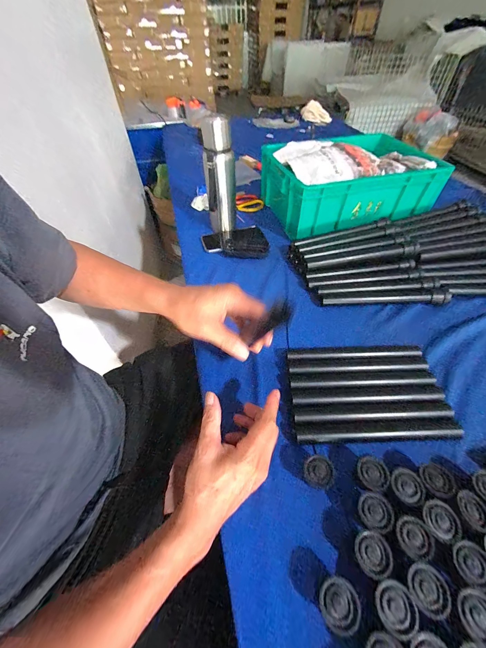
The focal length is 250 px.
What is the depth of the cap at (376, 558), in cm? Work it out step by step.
Edge pixels: (373, 531), (373, 580)
True size ~ 4.8 cm
Size in pixels = 580 - 531 = 49 px
Distance from the camera = focal length * true size / size in pixels = 250 * 4.8 / 49 = 24.5 cm
